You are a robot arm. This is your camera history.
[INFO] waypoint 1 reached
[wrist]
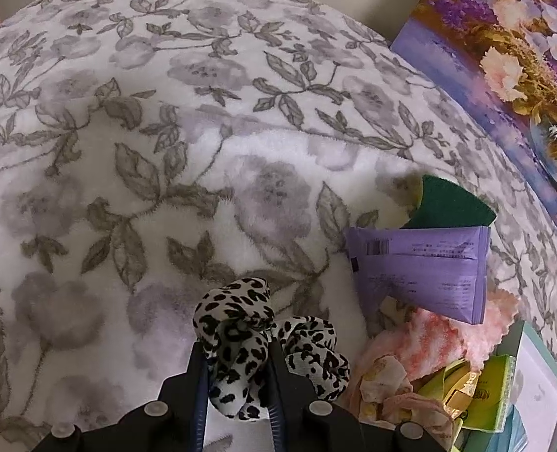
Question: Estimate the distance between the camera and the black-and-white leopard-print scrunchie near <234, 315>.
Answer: 108 millimetres.

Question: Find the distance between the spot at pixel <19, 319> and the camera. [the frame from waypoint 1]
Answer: 133 millimetres.

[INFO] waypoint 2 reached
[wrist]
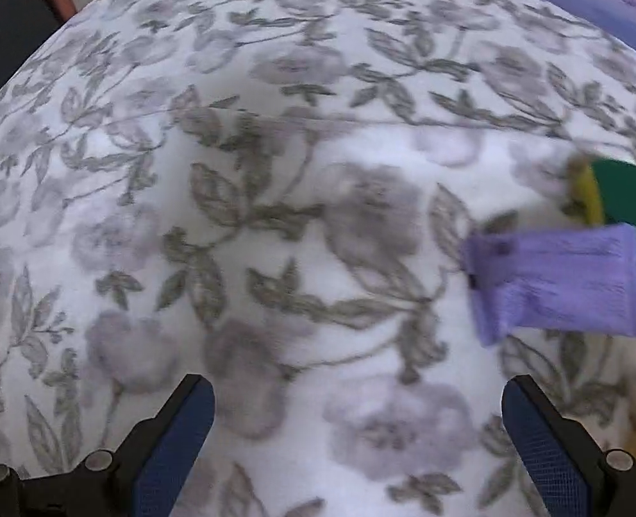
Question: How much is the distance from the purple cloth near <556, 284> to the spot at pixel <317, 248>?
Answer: 129 millimetres.

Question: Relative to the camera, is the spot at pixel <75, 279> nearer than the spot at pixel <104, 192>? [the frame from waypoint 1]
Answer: Yes.

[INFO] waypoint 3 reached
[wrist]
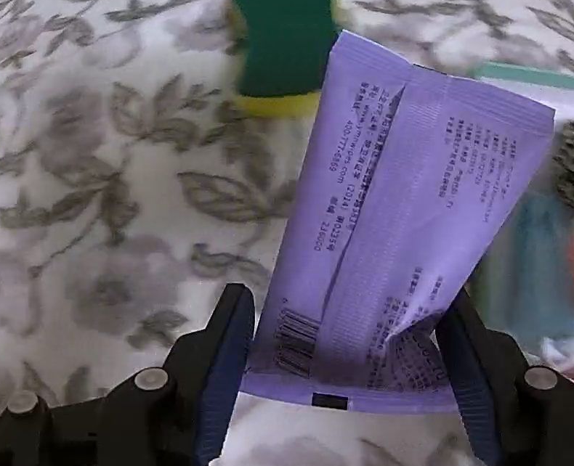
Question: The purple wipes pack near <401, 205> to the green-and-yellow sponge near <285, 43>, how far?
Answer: 193 millimetres.

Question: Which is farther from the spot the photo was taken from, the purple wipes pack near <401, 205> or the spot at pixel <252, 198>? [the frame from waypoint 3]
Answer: The spot at pixel <252, 198>.

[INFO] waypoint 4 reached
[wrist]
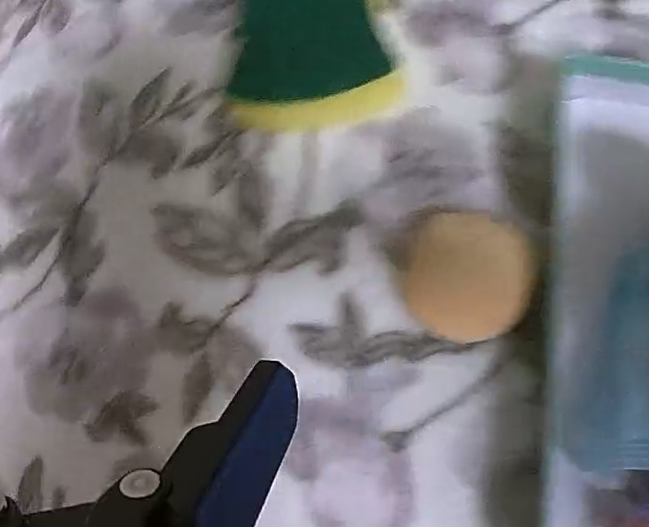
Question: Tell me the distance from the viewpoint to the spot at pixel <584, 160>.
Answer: 222 millimetres.

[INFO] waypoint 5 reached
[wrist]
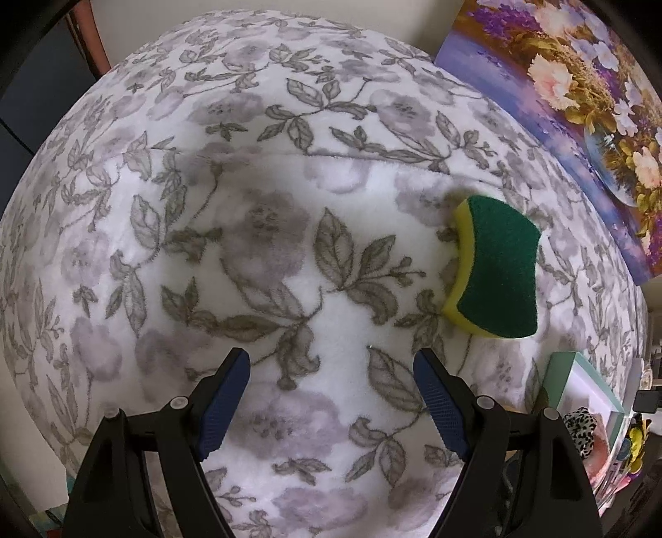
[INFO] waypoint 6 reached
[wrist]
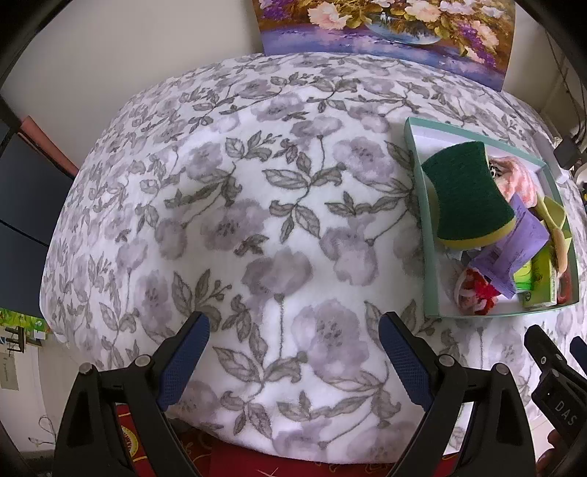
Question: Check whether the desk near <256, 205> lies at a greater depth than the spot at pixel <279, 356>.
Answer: Yes.

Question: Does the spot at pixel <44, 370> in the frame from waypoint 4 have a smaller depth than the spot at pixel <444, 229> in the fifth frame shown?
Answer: No.

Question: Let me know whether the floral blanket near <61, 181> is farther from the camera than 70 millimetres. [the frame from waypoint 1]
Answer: Yes.

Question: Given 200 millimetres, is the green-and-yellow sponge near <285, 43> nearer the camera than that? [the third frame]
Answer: No.

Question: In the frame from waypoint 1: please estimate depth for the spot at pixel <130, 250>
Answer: 173 millimetres.

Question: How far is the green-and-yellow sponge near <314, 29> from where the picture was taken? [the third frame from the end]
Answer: 232 millimetres.

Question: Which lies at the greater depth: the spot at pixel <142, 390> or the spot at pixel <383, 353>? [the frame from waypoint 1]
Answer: The spot at pixel <383, 353>.

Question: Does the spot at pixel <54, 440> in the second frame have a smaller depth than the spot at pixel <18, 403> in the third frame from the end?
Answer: Yes.

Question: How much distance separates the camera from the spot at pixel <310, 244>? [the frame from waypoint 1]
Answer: 211 millimetres.

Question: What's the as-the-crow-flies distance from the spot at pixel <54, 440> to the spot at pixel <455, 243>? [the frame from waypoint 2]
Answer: 279 millimetres.

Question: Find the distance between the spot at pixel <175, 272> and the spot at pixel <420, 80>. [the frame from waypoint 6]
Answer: 513 millimetres.

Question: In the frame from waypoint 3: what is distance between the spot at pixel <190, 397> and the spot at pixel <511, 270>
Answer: 205 millimetres.

